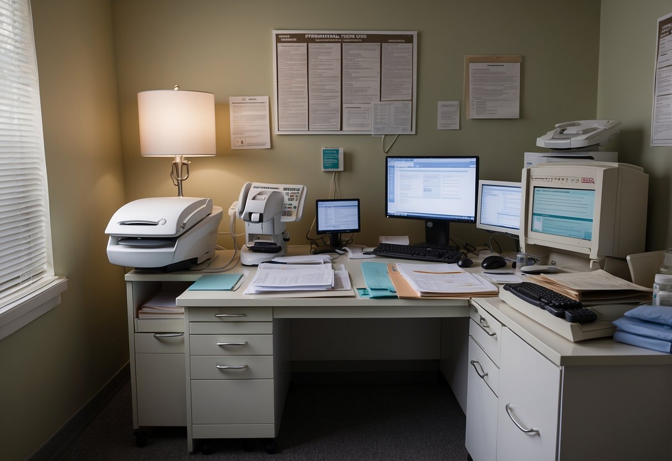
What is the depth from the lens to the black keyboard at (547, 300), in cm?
150.6
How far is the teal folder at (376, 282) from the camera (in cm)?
208.2
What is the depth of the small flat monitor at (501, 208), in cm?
245.5
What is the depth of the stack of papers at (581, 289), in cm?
152.2
